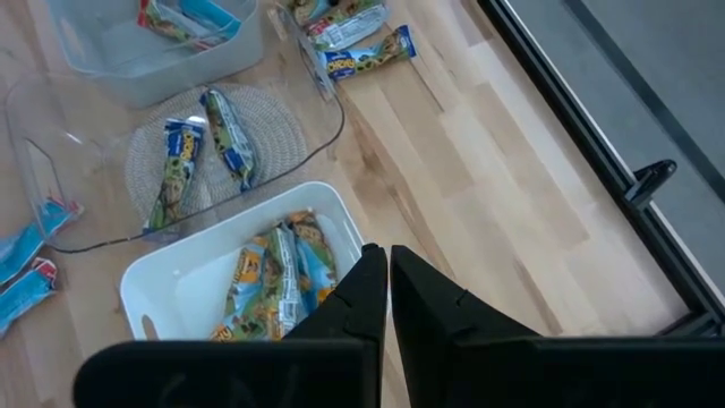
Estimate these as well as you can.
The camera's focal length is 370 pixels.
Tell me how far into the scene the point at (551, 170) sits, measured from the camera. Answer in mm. Close to 435 mm.
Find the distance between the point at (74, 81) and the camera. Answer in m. The camera is 0.432 m from the point at (74, 81).
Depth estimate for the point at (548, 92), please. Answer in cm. Close to 45.7 cm.
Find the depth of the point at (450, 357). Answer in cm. The camera is 6.2 cm from the point at (450, 357).
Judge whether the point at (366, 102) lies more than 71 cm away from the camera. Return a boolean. false
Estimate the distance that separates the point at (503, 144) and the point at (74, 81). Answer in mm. Estimated: 515 mm.
